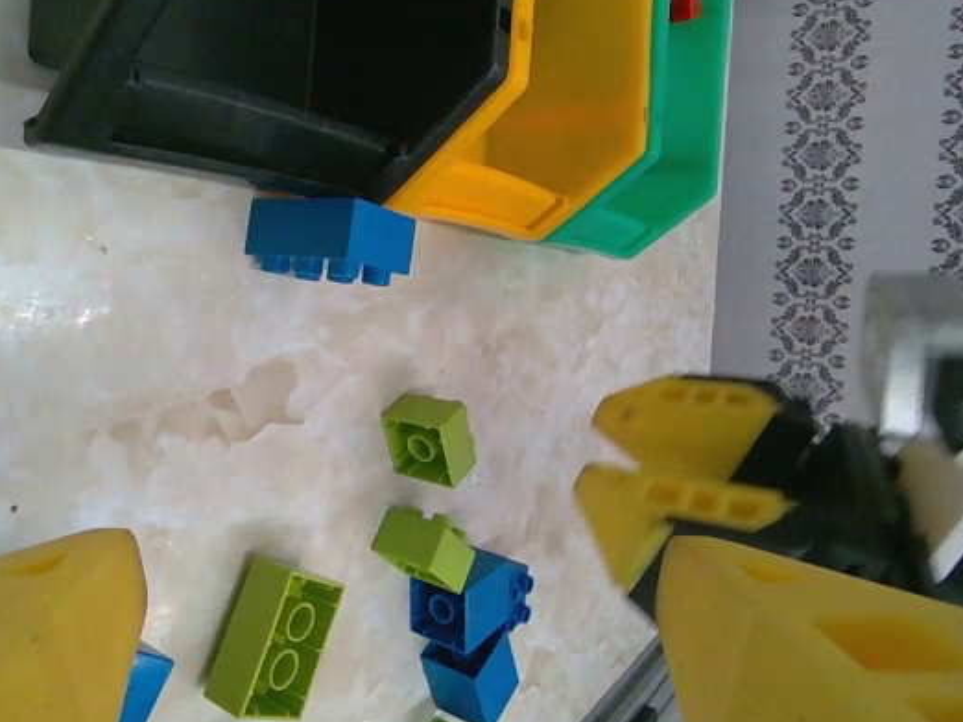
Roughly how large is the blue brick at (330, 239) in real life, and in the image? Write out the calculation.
True size ~ 5.6 cm
Opposite edges: (249, 232), (412, 246)
Size in the image = sqrt((412 - 249)**2 + (246 - 232)**2) = 164 px
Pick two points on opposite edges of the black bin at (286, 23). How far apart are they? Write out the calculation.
True size ~ 13.3 cm
Opposite edges: (32, 28), (510, 28)
Size in the image = 510 - 32 = 478 px
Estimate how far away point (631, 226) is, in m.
0.41
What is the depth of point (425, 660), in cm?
34.9
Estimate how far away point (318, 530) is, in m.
0.29
